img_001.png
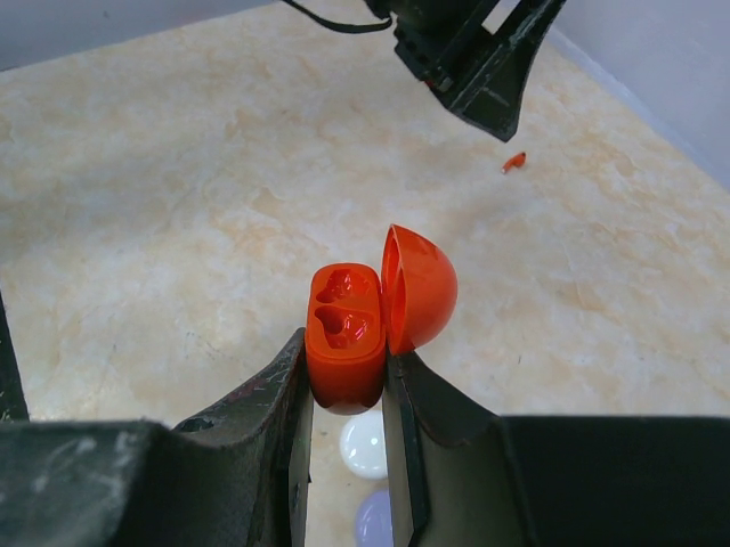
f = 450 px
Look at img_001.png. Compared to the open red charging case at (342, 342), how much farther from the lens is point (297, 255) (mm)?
about 300 millimetres
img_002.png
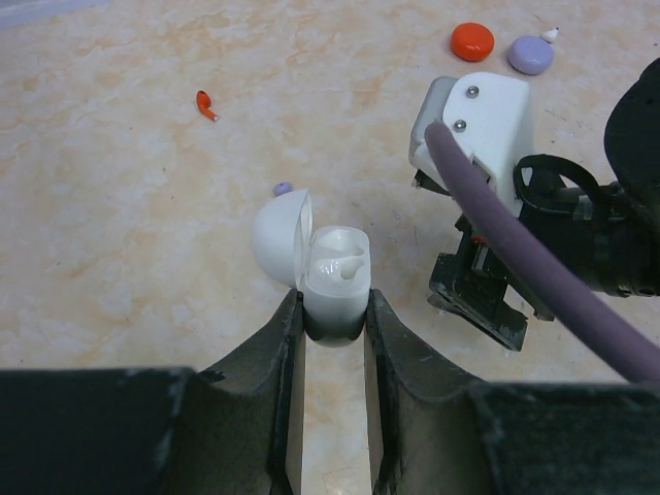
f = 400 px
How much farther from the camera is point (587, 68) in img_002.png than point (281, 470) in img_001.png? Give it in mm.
396 millimetres
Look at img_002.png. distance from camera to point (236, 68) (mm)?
about 427 millimetres
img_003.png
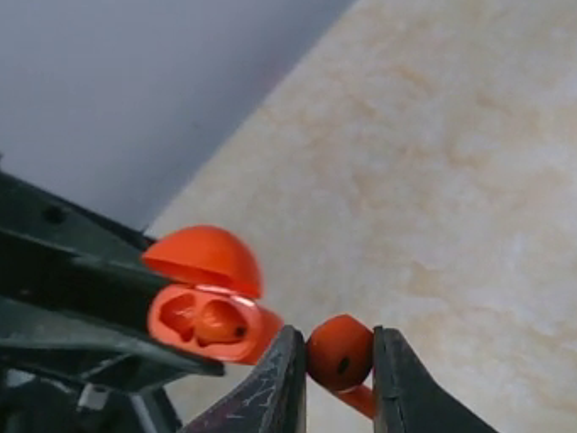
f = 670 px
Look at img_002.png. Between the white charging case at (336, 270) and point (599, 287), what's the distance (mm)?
about 155 millimetres
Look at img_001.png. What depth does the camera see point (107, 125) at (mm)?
about 488 millimetres
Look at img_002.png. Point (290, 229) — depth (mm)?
about 120 millimetres
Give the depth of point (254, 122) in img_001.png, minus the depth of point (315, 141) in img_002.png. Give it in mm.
109 millimetres
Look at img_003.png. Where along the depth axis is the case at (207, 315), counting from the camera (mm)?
about 210 millimetres
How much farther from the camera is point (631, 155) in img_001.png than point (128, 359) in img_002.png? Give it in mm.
218 millimetres
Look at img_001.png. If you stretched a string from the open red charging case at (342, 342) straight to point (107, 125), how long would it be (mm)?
about 497 millimetres
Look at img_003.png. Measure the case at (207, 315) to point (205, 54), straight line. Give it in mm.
about 607 millimetres
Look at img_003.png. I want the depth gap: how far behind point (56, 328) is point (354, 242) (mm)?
about 336 millimetres
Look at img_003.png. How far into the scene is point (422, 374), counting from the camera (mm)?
about 109 millimetres
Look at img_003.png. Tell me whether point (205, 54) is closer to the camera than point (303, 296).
no
